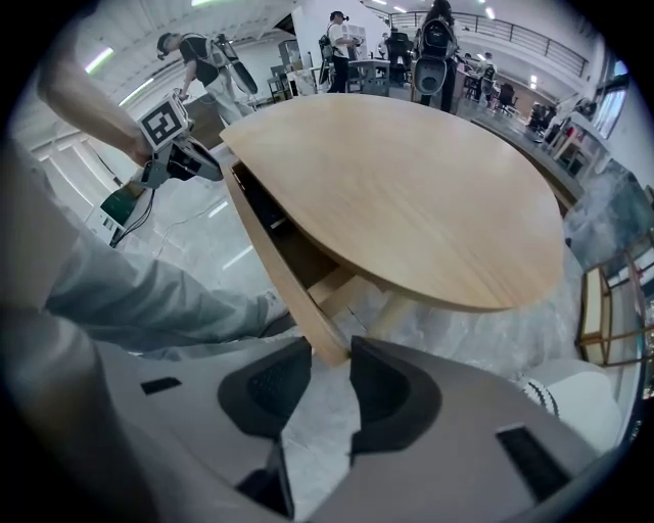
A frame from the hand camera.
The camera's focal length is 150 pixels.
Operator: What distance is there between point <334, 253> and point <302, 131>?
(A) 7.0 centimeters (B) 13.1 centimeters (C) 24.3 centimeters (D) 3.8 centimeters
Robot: C
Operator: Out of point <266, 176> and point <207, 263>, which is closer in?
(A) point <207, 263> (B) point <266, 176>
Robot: B
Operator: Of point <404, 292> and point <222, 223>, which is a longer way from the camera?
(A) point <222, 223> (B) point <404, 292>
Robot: A
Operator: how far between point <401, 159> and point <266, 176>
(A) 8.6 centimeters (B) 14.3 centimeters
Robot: B
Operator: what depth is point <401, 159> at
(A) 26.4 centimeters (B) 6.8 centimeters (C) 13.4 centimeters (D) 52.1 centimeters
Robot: C
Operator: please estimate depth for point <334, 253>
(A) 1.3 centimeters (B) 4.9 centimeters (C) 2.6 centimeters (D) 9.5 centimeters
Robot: D
